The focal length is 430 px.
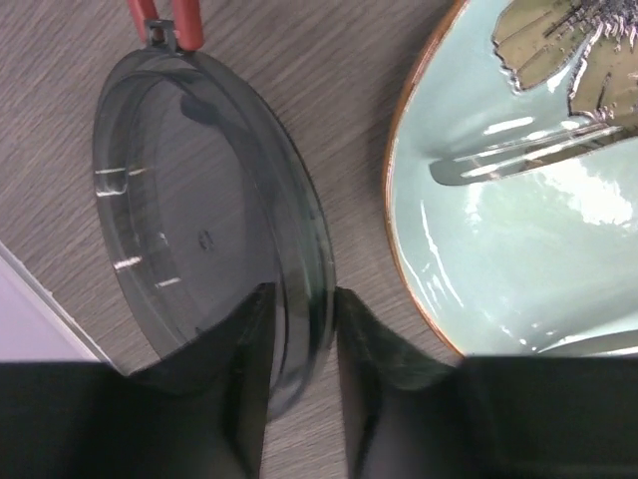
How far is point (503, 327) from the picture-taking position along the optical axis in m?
0.178

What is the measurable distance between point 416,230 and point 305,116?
65 mm

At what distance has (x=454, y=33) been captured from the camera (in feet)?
0.457

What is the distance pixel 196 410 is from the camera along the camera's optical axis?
2.49 inches

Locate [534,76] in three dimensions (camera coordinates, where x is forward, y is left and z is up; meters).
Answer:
(0.145, -0.072, 0.054)

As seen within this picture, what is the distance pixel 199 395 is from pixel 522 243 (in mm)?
142

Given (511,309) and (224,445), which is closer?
(224,445)

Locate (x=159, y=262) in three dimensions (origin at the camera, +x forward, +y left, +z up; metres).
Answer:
(0.215, 0.081, -0.012)

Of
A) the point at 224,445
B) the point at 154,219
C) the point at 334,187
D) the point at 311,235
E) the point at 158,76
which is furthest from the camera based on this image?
the point at 154,219

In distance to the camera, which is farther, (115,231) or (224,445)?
(115,231)

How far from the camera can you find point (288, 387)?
15.0cm

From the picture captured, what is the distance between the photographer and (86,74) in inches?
7.65

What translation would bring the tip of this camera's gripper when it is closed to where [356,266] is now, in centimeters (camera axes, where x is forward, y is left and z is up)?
(5.3, -2.2, 0.6)

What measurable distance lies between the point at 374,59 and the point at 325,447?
0.710ft

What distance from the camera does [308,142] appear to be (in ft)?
0.603

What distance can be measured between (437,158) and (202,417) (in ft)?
0.405

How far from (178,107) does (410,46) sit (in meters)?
0.096

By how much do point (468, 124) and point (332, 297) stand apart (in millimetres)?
77

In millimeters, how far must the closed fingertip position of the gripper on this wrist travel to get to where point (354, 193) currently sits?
58

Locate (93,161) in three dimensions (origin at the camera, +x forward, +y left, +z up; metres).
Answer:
(0.198, 0.105, 0.036)

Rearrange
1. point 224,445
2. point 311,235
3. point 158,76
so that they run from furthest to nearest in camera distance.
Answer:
point 158,76 → point 311,235 → point 224,445

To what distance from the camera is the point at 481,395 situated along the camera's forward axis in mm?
41

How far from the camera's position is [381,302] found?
0.674 ft

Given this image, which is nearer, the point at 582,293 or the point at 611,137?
the point at 611,137

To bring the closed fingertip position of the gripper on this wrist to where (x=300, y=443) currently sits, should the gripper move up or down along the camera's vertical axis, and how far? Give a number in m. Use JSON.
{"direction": "down", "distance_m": 0.106}

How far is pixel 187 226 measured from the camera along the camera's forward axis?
207 mm

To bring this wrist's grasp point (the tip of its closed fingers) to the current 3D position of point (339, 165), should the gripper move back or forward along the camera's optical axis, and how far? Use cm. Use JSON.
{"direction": "forward", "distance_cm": 3.5}
